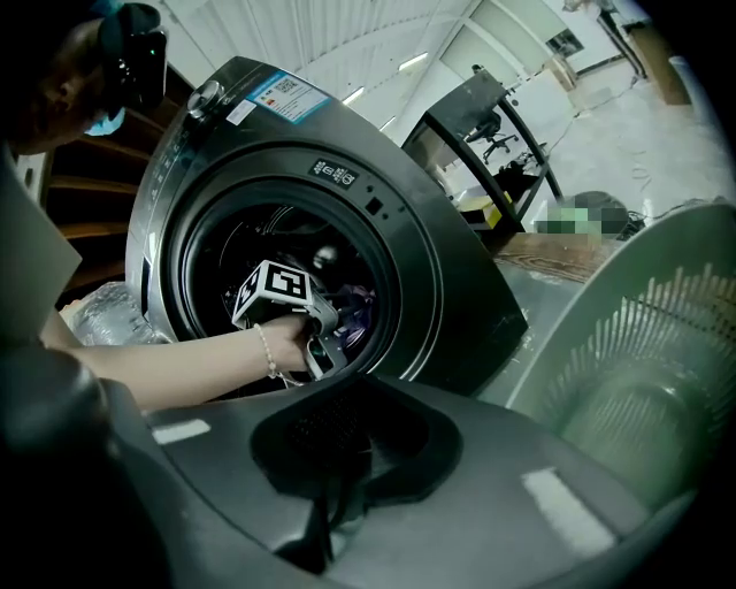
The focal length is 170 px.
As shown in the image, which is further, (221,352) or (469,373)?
(469,373)

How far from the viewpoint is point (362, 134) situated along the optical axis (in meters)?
0.173

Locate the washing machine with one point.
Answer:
(220,128)

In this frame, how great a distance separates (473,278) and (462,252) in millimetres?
48

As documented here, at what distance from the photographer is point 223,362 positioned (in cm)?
13.7

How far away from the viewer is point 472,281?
0.813ft

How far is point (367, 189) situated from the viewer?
0.652 ft

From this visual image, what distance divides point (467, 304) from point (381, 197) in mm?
208

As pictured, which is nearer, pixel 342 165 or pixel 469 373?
pixel 342 165

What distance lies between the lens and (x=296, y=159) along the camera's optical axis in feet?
0.577

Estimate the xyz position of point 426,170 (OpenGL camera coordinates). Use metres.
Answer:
(0.333, 0.658, -0.836)

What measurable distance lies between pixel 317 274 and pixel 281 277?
501mm

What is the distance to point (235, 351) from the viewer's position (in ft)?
0.486

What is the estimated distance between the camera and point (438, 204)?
0.691 ft

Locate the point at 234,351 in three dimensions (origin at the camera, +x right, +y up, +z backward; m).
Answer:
(-0.135, -0.064, -0.147)

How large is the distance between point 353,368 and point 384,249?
0.687 feet

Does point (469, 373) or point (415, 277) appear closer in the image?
point (415, 277)

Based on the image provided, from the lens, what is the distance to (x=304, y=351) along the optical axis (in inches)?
8.02
